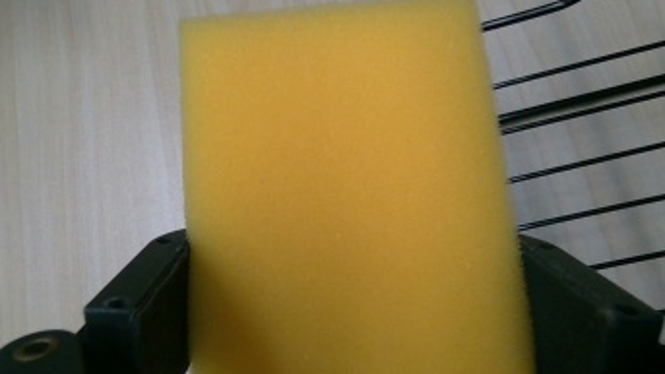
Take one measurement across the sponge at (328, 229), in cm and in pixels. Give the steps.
True size ≈ 6.4 cm
Opposite edges: (188, 234), (510, 223)
Apparent size = √((510 - 188)² + (234 - 223)²) = 322 px
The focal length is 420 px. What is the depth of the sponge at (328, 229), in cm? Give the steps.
Depth = focal length · true size / apparent size = 420 · 6.4 / 322 = 8.3 cm
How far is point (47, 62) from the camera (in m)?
0.24
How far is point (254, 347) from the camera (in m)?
0.08
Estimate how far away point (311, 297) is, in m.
0.08
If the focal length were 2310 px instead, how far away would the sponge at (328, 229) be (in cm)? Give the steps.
Depth = focal length · true size / apparent size = 2310 · 6.4 / 322 = 45.9 cm
